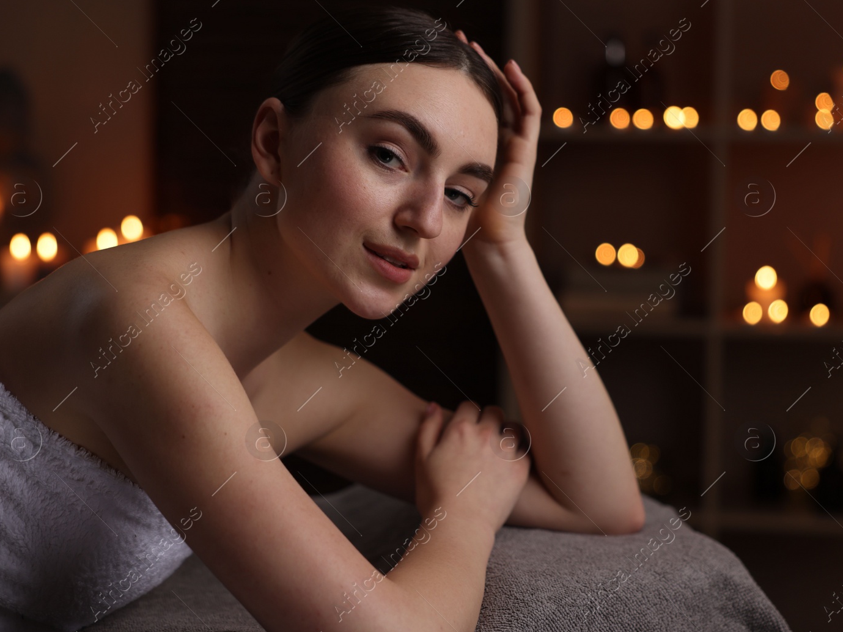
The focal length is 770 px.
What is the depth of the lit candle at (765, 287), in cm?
246.1
